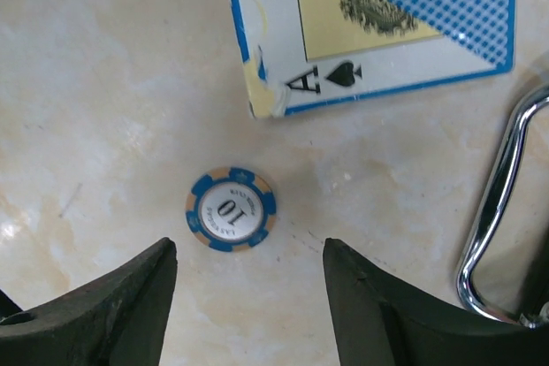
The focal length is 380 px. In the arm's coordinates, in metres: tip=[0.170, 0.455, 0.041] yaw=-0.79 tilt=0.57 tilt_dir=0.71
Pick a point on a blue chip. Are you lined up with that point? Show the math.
Blue chip: at (232, 206)
Spot straight below the gripper: (250, 221)
Error right in the picture ≈ -0.007 m
Error up in the picture ≈ 0.007 m
Picture right, in the arm's axes = (cos(yaw), sin(yaw)) = (cos(-0.79), sin(-0.79)) = (0.704, -0.710)
Picture up, in the arm's axes = (-sin(yaw), cos(yaw)) = (0.710, 0.704)
Move = error right × picture right + error up × picture up = -0.007 × (0.704, -0.710) + 0.007 × (0.710, 0.704) = (0.000, 0.010) m
Target = tip + move = (0.170, 0.455) + (0.000, 0.010) = (0.170, 0.465) m
Distance to move = √(0.000² + 0.010²) = 0.010 m
Lined up (within 0.02 m)? 0.010 < 0.02, so yes
